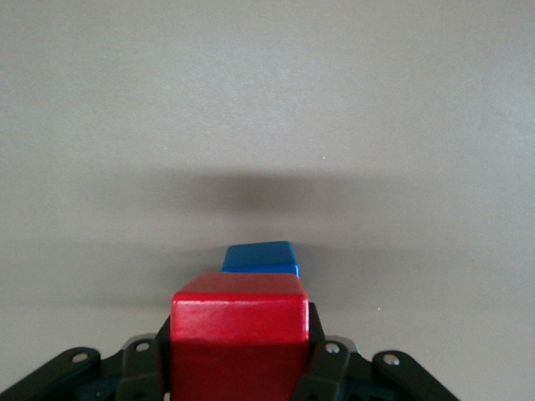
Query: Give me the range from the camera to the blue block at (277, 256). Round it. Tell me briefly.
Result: Looks like 22 centimeters.
